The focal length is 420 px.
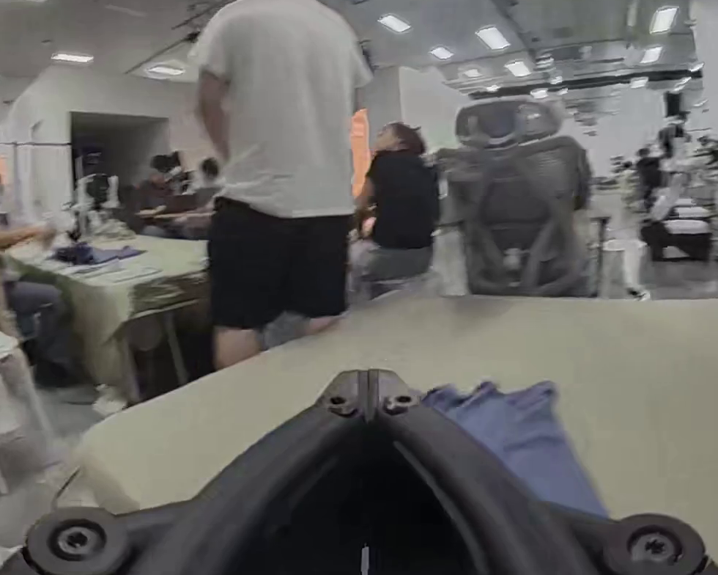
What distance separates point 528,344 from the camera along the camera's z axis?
959 mm

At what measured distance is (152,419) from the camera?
0.716 metres

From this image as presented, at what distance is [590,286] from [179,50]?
7352mm

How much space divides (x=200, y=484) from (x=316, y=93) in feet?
3.331

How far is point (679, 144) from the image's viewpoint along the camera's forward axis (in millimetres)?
2791

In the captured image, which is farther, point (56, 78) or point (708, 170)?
point (56, 78)

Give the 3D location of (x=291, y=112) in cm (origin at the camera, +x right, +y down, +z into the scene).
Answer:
(-18.9, -47.9, 107.4)

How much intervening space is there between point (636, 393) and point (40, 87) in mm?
7795

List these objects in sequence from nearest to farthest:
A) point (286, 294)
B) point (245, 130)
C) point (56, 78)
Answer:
1. point (245, 130)
2. point (286, 294)
3. point (56, 78)

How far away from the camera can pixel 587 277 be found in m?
1.513

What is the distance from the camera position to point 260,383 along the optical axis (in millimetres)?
880

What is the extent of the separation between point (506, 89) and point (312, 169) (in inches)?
321.14

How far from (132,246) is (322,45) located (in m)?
1.817

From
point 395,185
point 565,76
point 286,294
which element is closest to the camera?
point 286,294

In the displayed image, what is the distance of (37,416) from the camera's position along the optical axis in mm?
1127

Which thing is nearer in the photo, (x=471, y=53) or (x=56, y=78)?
(x=56, y=78)

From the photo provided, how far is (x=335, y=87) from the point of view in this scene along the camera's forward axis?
1.139 m

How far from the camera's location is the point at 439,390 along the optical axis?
2.477 ft

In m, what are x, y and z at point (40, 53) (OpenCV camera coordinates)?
(-7.403, -4.855, 6.618)

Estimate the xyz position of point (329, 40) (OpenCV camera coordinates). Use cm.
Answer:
(-9.3, -73.3, 109.6)

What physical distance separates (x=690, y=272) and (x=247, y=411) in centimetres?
347.9

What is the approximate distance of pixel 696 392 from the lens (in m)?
0.593

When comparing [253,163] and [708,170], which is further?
[708,170]
